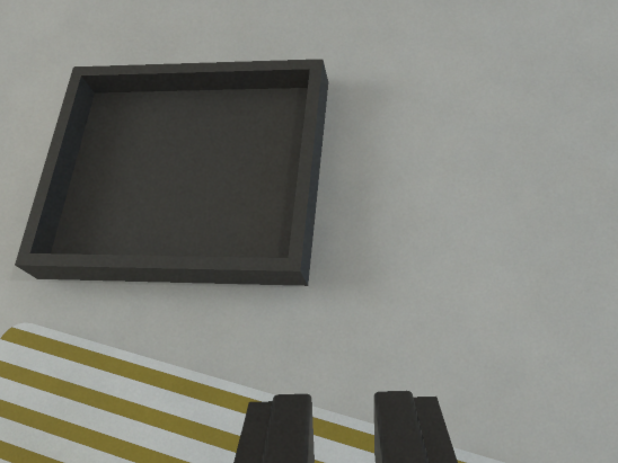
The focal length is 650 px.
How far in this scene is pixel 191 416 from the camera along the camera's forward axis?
0.238 meters

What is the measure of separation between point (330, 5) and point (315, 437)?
0.651 ft

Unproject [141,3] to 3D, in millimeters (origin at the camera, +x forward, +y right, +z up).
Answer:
(332, -84, 115)

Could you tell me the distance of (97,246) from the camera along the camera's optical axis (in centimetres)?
27.4

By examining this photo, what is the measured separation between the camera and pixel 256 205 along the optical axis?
0.268 m

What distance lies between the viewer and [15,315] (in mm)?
270

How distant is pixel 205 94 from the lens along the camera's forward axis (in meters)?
0.297

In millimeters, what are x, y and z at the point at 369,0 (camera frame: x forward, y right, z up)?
(307, 29, 109)

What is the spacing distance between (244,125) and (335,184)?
0.050 metres

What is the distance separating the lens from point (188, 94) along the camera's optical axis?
299mm

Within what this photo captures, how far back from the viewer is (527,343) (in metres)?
0.228

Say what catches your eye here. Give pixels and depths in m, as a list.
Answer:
- tray (182, 175): 0.281 m

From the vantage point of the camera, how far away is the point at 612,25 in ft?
0.908
